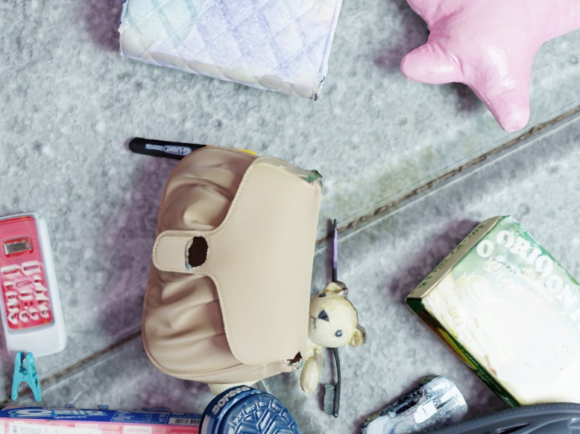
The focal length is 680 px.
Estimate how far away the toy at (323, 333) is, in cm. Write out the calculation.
Edges: (215, 394), (344, 283)
Actual size ≈ 15.4 cm
Size in the image = √((344 - 215)² + (394 - 283)²) = 170 px
Distance = focal length × actual size / size in the image = 680 × 15.4 / 170 = 61.6 cm
